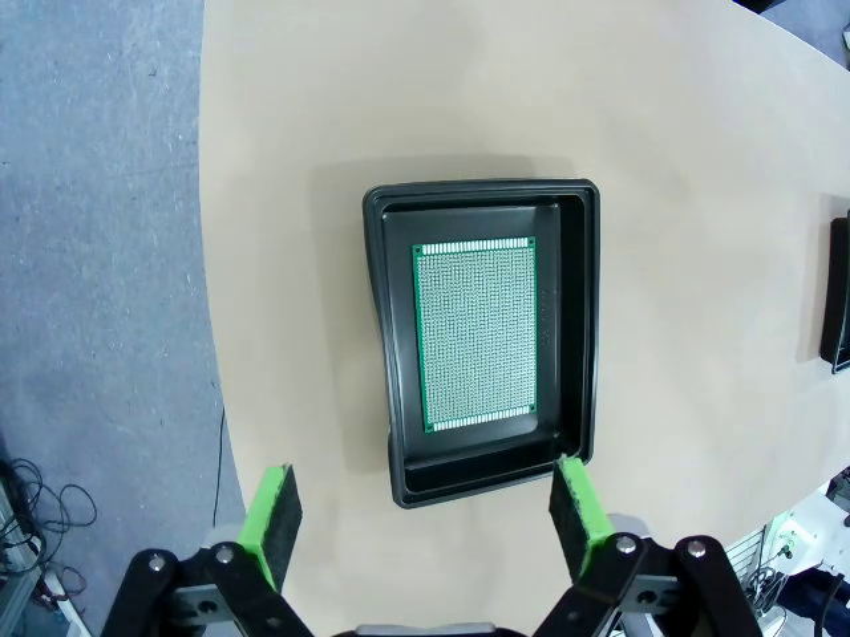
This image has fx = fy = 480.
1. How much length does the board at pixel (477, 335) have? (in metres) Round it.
approximately 0.12 m
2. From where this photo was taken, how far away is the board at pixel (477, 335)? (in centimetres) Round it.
approximately 30 cm
